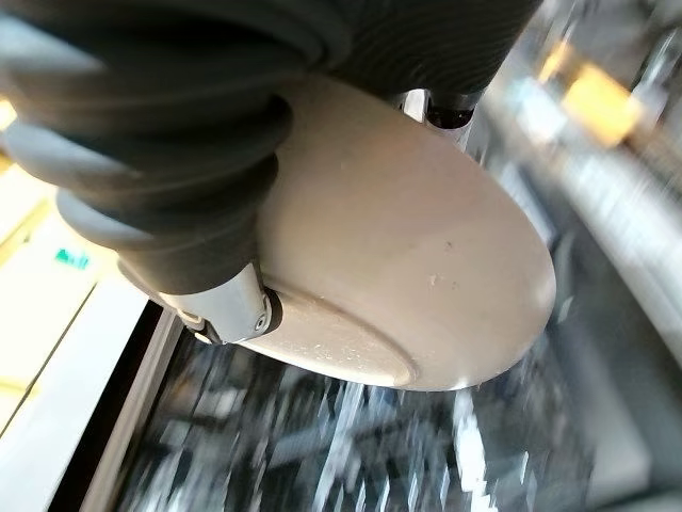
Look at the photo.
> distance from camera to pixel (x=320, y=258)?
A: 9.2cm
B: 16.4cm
A
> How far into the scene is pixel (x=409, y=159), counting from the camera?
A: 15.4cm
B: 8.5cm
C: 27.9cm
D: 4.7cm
B
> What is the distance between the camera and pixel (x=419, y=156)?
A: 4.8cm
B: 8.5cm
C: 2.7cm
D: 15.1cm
B
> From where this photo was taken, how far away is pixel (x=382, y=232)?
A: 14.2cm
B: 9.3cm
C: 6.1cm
B
